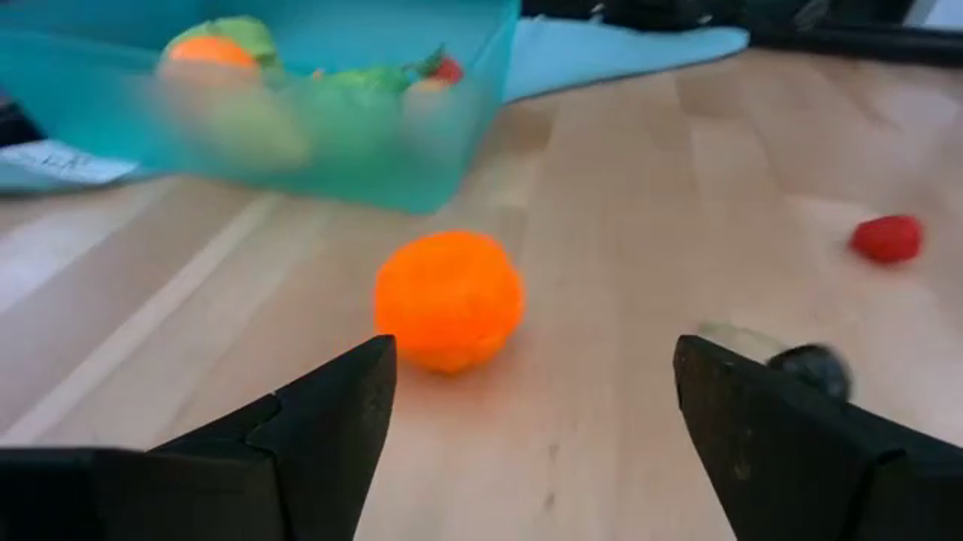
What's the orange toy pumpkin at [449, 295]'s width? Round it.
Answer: 5 cm
